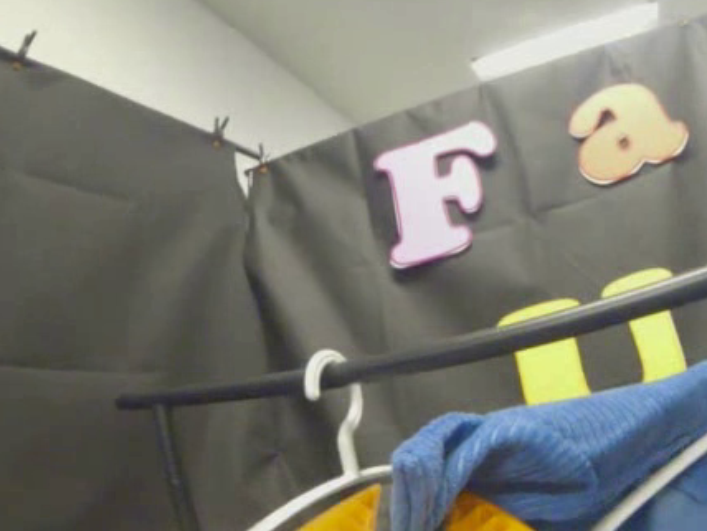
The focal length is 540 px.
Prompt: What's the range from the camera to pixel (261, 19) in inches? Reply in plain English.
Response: The distance between the lens and pixel (261, 19) is 92 in.

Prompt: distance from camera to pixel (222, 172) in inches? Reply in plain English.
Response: Seen from the camera, pixel (222, 172) lies at a depth of 53 in.

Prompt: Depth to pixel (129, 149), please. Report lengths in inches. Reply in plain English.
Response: The photo places pixel (129, 149) at a depth of 44 in.

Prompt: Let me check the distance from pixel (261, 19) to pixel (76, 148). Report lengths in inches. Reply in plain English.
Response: The 3D distance between pixel (261, 19) and pixel (76, 148) comes to 69 in.

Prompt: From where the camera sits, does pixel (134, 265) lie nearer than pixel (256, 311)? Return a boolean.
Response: true

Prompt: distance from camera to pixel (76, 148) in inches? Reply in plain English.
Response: Pixel (76, 148) sits 39 in from the camera.

